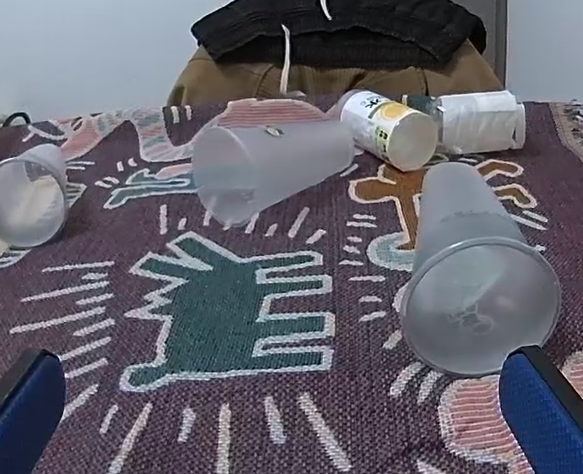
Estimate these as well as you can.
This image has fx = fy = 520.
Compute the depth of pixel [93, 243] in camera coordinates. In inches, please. 17.2 in
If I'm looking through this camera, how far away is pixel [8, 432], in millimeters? 81 mm
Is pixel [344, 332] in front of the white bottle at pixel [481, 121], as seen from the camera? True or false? True
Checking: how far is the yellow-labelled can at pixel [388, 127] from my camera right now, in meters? 0.491 m
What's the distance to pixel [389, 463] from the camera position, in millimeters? 233 mm
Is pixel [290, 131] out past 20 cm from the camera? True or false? True
